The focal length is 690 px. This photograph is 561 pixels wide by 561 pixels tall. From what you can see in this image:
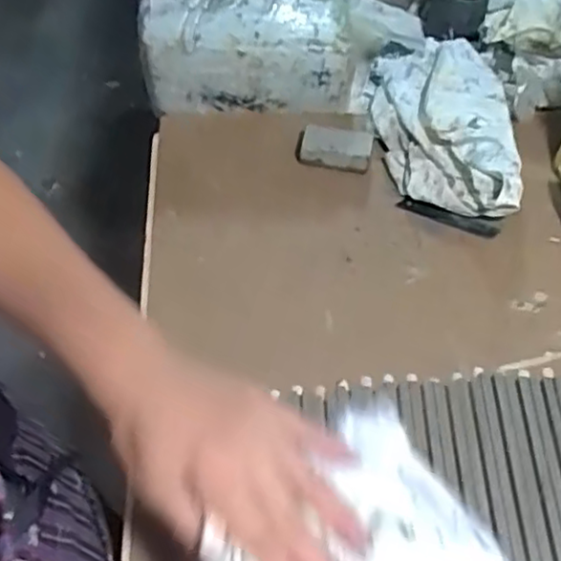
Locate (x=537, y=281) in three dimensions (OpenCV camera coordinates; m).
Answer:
(0.238, 0.001, 0.641)

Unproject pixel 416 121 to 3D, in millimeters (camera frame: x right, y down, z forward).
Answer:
(145, -170, 744)

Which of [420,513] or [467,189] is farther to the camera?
[467,189]

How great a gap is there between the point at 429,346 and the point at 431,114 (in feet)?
0.874

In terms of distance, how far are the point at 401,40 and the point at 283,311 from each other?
0.456 meters

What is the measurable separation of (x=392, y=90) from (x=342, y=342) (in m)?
0.318

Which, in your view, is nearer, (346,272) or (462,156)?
(346,272)

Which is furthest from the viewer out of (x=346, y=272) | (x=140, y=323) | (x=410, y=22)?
(x=410, y=22)

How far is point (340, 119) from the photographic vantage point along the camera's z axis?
2.502 ft

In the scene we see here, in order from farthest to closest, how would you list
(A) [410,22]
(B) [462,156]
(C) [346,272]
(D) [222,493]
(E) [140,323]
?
(A) [410,22] → (B) [462,156] → (C) [346,272] → (E) [140,323] → (D) [222,493]

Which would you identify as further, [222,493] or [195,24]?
[195,24]

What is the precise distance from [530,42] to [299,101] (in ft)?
0.903

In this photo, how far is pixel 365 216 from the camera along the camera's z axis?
68.3 cm

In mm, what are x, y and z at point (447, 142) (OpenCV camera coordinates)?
(172, -141, 713)

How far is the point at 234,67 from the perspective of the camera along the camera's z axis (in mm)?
735

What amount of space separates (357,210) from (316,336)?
143 mm

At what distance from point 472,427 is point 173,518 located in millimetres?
193

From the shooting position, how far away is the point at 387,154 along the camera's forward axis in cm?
73.1

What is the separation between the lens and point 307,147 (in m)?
0.725

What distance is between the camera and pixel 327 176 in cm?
72.9

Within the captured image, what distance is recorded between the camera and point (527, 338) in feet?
1.985

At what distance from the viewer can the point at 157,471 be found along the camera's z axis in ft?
1.179

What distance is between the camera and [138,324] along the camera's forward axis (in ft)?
1.344
